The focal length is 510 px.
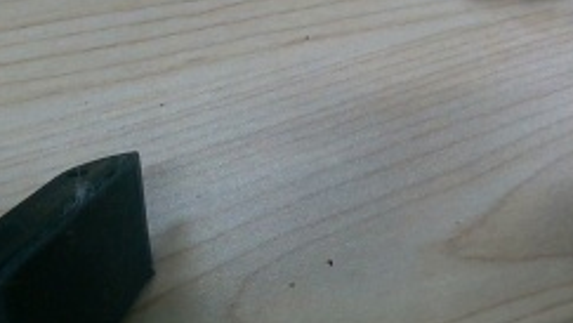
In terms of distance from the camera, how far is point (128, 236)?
0.275ft

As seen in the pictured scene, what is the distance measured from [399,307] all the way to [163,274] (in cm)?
4.5

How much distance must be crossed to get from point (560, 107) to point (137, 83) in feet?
0.311

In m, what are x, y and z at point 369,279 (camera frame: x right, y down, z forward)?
(0.016, 0.022, 0.096)

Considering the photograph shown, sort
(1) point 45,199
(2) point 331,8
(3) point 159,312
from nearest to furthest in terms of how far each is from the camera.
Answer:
(1) point 45,199
(3) point 159,312
(2) point 331,8

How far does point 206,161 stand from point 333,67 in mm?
36

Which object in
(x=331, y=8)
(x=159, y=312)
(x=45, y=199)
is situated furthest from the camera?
(x=331, y=8)

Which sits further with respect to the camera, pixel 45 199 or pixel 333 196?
pixel 333 196

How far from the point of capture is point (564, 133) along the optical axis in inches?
4.13

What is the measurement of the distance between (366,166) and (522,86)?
41 millimetres

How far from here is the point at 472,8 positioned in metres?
0.121

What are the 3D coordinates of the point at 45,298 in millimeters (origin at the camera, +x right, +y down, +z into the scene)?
(-29, 17, 66)

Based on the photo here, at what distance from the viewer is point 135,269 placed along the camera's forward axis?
0.287ft

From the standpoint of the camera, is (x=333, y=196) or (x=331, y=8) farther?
(x=331, y=8)

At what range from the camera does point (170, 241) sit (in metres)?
0.103

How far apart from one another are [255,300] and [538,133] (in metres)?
0.069

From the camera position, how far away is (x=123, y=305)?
83mm

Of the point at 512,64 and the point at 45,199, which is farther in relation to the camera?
the point at 512,64

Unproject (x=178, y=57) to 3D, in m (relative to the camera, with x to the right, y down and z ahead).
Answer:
(-0.025, -0.024, 0.122)

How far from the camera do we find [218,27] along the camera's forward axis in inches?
4.91

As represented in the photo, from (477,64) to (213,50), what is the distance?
2.42 inches

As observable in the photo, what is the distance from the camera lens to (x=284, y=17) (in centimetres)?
12.4

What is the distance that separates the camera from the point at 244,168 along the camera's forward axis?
10.8 centimetres
